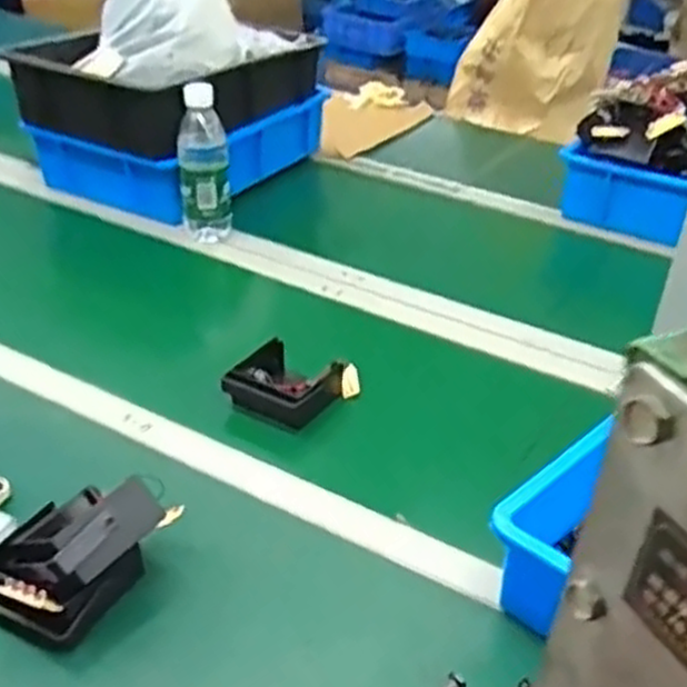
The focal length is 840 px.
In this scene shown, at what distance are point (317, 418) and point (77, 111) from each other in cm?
57.4

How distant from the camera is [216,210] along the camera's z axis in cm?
113.0

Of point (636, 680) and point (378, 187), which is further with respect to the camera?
point (378, 187)

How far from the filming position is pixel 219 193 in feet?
3.691

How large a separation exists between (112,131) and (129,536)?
73.7cm

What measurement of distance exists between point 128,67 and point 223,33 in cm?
13.4

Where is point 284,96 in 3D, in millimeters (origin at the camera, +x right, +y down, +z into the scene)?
(-88, -362, 1354)

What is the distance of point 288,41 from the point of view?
4.357 ft

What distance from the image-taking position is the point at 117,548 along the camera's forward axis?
0.588 m

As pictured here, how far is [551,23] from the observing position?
1697mm

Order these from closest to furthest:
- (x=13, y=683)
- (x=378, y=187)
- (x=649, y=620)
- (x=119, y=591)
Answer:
(x=649, y=620)
(x=13, y=683)
(x=119, y=591)
(x=378, y=187)

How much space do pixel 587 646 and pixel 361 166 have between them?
1.268 meters

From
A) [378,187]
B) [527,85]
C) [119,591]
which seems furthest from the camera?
[527,85]

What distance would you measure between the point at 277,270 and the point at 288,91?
38.3 centimetres

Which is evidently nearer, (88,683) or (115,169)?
(88,683)

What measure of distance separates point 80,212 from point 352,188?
42.4cm

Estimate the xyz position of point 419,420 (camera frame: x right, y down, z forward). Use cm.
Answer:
(8.0, 8.2, 87.5)

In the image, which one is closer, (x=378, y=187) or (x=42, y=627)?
(x=42, y=627)

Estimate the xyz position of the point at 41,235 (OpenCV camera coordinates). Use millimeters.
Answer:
(-455, -156, 1334)

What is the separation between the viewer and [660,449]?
0.167m

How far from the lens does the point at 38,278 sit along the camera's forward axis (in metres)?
1.404

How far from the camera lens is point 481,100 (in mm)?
1803

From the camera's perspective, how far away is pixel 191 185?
1114 mm
